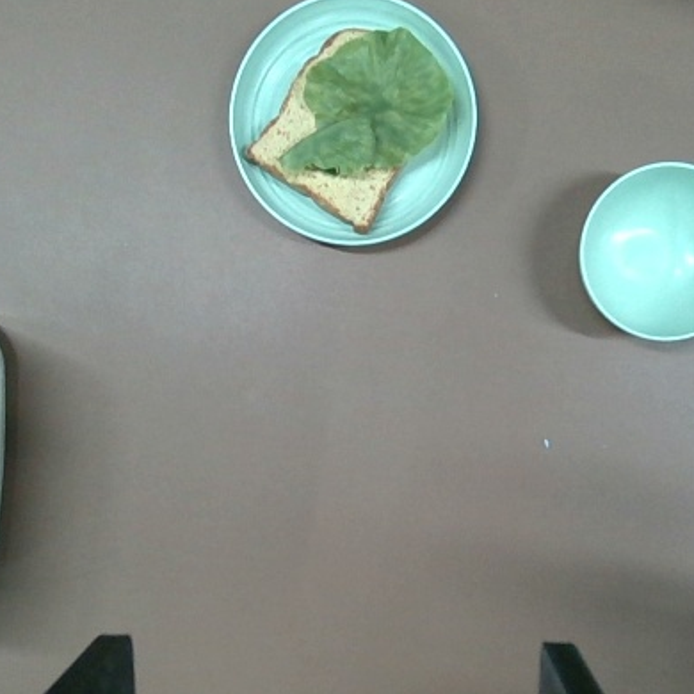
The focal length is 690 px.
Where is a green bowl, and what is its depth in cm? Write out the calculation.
Position in the image: (669, 232)
Endpoints: (668, 162), (668, 340)
Size in the image = 340 − 162 = 178 px
Physical size ≈ 13.8 cm
Depth = focal length × physical size / size in the image = 690 × 13.8 / 178 = 53.5 cm
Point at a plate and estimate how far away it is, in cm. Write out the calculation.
Position in the image: (298, 32)
Endpoints: (230, 118), (476, 118)
Size in the image = 476 − 230 = 246 px
Physical size ≈ 19.9 cm
Depth = focal length × physical size / size in the image = 690 × 19.9 / 246 = 55.8 cm
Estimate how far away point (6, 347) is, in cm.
59.9
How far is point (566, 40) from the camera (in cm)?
56.5
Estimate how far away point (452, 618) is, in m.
0.611
